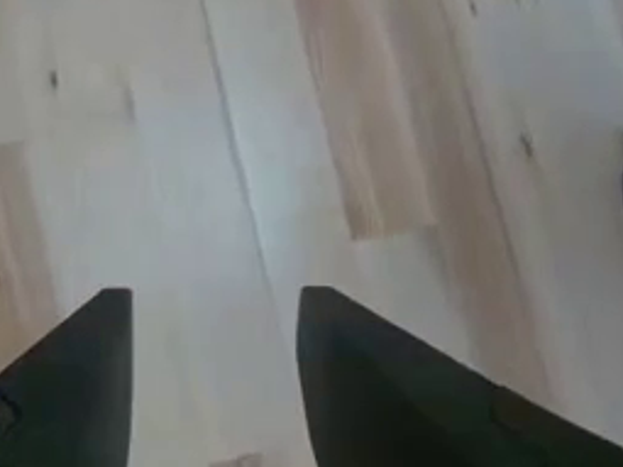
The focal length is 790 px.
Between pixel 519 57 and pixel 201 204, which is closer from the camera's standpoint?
pixel 201 204

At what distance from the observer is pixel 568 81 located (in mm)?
434

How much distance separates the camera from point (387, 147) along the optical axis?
15.49 inches

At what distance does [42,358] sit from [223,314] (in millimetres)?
277

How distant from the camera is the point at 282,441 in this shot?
14.05 inches

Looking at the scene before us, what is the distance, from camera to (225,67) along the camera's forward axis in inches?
14.49

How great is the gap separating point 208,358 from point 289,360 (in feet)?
0.121

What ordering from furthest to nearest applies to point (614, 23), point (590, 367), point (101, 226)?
point (614, 23) → point (590, 367) → point (101, 226)

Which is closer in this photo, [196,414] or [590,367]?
[196,414]

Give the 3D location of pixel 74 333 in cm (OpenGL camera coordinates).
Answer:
(-2.6, -1.1, -8.6)

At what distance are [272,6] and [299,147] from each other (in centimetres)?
7.1

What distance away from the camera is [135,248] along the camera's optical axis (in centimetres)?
34.2

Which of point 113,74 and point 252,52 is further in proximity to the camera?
point 252,52

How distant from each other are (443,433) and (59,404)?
0.108ft

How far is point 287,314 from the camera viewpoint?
0.365 meters

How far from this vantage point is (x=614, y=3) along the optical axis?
17.77 inches

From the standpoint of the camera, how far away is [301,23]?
38.5cm

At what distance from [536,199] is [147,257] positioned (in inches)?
7.70

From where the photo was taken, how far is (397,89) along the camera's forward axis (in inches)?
15.71

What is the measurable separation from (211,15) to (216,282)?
0.125 metres

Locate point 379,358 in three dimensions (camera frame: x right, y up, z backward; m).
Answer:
(0.006, -0.013, -0.087)

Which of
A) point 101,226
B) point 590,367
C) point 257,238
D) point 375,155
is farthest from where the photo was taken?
point 590,367

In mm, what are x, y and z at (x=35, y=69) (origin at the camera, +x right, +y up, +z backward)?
(-123, 73, -335)
